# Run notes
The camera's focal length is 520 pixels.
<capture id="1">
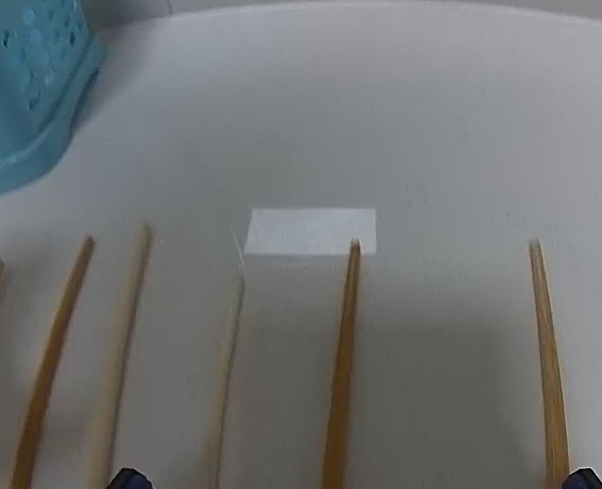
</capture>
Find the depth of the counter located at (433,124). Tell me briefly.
Approximately 0.270 m.

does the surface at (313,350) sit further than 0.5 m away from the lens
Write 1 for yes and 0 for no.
0

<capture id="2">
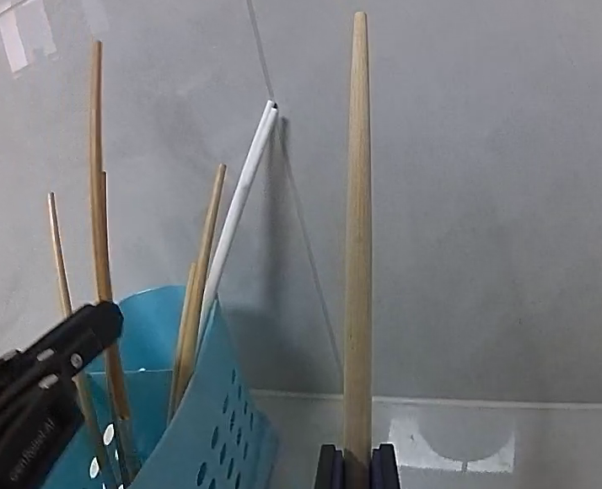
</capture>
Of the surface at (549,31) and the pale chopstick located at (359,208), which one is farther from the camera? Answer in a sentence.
It would be the surface at (549,31).

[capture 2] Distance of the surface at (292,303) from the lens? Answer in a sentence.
It's 0.349 m away.

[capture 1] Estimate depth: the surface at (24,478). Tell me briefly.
Roughly 0.168 m from the viewpoint.

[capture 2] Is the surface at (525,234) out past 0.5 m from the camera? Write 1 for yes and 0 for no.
0

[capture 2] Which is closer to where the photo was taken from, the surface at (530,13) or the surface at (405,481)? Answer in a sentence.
The surface at (530,13) is in front.

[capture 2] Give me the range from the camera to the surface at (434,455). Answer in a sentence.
That's 0.317 m.

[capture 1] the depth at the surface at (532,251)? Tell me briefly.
Roughly 0.210 m.

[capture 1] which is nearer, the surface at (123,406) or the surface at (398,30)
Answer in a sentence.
The surface at (123,406) is nearer the lens.

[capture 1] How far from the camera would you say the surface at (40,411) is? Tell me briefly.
0.186 m or so.

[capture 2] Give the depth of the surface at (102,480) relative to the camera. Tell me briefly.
Depth: 0.265 m.

